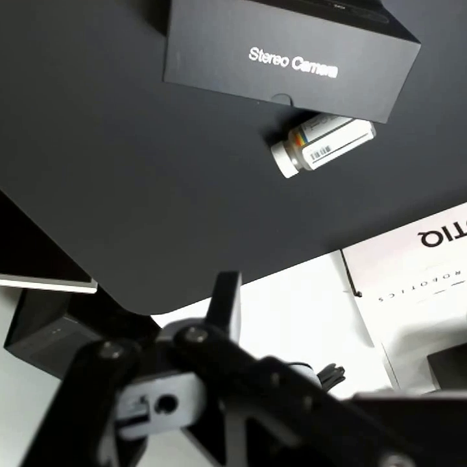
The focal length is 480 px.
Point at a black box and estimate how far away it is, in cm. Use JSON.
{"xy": [316, 56], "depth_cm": 38.4}
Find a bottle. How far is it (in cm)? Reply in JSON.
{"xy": [330, 133], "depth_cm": 50.2}
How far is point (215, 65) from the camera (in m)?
0.377
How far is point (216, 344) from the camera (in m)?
0.111
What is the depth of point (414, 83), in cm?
52.9
